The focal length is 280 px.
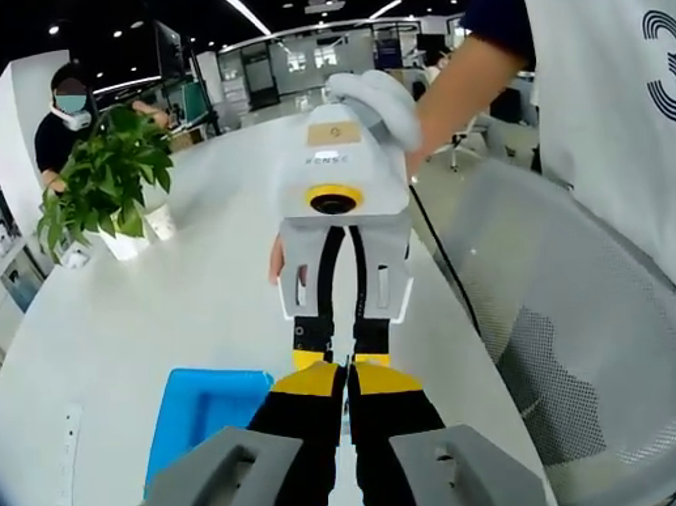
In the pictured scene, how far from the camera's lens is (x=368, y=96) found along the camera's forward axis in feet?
0.39

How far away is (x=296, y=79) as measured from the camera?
193.22 inches

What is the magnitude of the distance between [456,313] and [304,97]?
5.92 meters

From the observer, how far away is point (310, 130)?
0.393 feet

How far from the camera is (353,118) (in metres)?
0.12

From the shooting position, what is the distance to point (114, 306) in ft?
1.33

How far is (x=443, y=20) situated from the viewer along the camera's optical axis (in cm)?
402.7

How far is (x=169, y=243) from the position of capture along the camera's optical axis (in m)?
0.55

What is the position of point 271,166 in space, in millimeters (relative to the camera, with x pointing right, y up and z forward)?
(-206, 263, 803)

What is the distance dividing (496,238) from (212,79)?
21.049ft

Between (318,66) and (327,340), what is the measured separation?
238.54 inches

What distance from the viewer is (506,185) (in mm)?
274

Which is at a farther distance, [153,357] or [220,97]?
[220,97]

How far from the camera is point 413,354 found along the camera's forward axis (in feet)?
0.89

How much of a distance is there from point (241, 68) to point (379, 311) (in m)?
6.26

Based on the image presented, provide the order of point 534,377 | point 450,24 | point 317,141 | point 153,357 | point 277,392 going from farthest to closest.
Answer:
point 450,24 → point 153,357 → point 534,377 → point 317,141 → point 277,392

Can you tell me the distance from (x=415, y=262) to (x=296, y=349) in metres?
0.26

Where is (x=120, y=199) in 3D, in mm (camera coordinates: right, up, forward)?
(-438, 101, 422)

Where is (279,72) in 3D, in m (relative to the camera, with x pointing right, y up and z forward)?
(-1.253, 3.742, 4.782)

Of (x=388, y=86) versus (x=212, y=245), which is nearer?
(x=388, y=86)

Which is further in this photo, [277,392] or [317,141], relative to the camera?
[317,141]

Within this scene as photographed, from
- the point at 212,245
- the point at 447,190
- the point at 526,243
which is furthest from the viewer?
the point at 447,190
